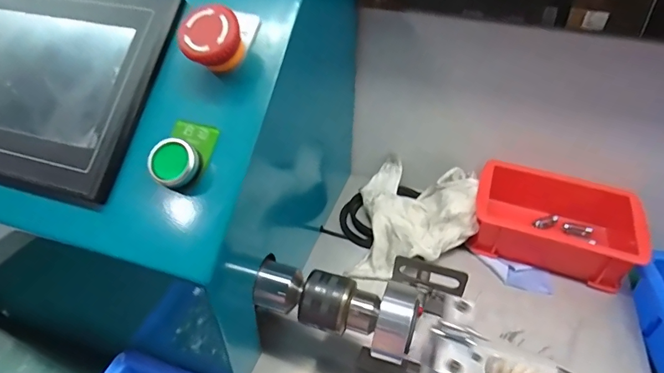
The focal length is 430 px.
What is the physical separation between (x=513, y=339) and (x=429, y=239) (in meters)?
0.115

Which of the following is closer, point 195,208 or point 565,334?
point 195,208

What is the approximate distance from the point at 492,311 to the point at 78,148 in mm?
354

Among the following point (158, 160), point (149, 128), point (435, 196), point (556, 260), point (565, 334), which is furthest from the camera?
point (435, 196)

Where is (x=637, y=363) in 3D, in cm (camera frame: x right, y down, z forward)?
(24.8, 14.4, 35.0)

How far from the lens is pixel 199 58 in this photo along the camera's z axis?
0.829ft

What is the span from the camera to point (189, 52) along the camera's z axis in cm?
25.3

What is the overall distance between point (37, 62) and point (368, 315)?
0.953ft

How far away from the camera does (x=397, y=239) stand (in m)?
0.423

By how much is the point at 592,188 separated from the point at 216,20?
0.395 meters

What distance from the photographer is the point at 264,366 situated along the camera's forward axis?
353mm

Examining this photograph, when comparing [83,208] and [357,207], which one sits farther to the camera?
[357,207]

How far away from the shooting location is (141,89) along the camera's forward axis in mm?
280

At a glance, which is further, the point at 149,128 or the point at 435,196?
the point at 435,196

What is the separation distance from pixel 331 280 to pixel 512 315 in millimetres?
188

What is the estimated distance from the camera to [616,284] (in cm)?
40.0

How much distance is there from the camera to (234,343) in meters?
0.329

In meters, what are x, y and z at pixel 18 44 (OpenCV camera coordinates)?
(-0.226, -0.102, 0.309)

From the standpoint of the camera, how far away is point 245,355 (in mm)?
336

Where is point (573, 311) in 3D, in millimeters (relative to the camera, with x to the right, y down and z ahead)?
(219, 114, 390)

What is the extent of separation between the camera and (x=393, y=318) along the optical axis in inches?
11.03

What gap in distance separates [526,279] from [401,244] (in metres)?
0.125

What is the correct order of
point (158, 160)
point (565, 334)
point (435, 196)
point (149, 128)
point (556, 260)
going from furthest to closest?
point (435, 196) > point (556, 260) > point (565, 334) > point (149, 128) > point (158, 160)
